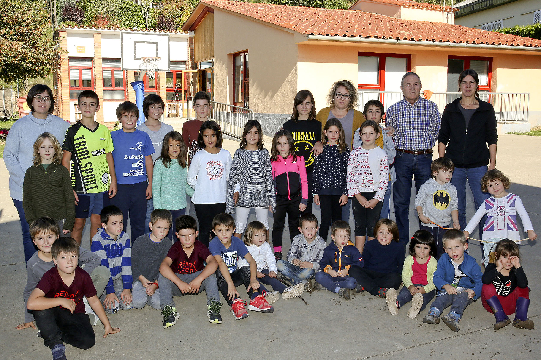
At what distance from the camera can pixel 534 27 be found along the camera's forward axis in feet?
66.2

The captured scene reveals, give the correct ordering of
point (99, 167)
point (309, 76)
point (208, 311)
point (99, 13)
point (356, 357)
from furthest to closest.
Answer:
1. point (99, 13)
2. point (309, 76)
3. point (99, 167)
4. point (208, 311)
5. point (356, 357)

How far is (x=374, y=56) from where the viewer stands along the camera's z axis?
1605cm

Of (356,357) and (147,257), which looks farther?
(147,257)

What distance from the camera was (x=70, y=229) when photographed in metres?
3.89

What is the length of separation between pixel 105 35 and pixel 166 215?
2070 centimetres

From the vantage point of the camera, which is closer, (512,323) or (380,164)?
(512,323)

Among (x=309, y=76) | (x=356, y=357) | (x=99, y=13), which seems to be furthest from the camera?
(x=99, y=13)

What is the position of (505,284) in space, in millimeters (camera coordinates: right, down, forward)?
(1725, 771, 3509)

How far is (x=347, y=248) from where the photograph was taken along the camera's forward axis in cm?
424

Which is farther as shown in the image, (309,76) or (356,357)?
(309,76)

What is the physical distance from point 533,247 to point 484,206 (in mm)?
1350

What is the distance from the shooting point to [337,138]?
4.70 m

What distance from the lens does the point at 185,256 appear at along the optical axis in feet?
12.7

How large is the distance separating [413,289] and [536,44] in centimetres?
1744

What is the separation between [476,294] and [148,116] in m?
3.54

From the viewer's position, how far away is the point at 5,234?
18.5 feet

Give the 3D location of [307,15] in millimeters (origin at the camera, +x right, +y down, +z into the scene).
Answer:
(1388, -6232, 17764)

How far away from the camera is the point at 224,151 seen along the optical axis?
15.4 feet

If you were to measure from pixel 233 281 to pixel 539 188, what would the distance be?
614cm

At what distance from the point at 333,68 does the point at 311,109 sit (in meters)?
10.6

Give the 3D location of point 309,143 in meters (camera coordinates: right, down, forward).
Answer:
(0.40, -0.37, 4.81)

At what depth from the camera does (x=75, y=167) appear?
4.23 metres
